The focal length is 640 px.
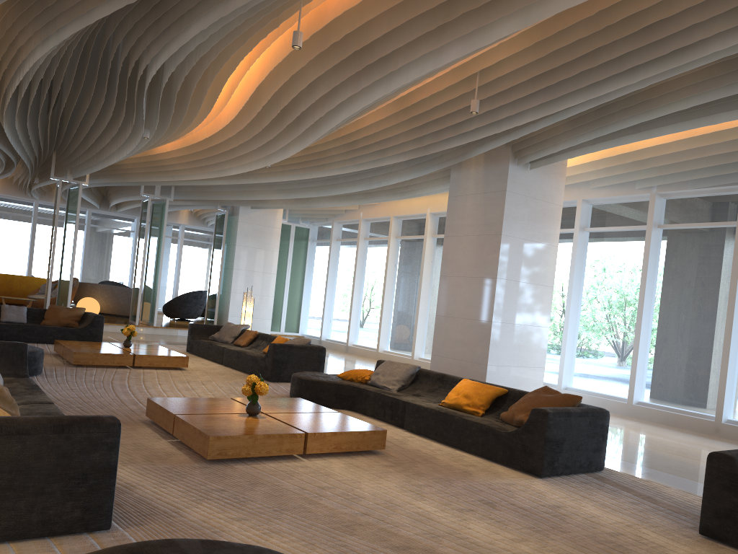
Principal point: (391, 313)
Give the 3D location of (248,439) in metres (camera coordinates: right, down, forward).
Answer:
(-1.08, 0.95, 4.81)

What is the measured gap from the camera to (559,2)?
4528 mm

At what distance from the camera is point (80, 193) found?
14798 mm

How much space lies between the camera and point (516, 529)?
3952 millimetres

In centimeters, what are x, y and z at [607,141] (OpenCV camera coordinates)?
(263, -210, 776)

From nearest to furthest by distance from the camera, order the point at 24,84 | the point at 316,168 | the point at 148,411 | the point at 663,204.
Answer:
the point at 148,411, the point at 24,84, the point at 663,204, the point at 316,168

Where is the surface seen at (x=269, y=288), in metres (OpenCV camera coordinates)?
(-3.31, -0.68, 17.47)

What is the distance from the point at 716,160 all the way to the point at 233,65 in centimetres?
641

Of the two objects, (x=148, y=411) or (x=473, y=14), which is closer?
(x=473, y=14)

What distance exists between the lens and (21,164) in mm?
16570

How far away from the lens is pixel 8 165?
15579mm

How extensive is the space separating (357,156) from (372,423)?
5.16 m

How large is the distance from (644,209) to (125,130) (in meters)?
8.61

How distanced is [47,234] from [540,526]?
2127 centimetres

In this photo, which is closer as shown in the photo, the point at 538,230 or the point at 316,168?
the point at 538,230

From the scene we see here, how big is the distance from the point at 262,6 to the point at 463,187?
5013 mm

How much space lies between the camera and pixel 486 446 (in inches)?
228

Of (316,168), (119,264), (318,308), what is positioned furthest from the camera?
(119,264)

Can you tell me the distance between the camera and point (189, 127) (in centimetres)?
1097

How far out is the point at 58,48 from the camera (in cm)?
686

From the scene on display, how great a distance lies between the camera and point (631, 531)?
4.17m

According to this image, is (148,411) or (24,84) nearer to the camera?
(148,411)

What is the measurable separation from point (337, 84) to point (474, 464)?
4.29 m
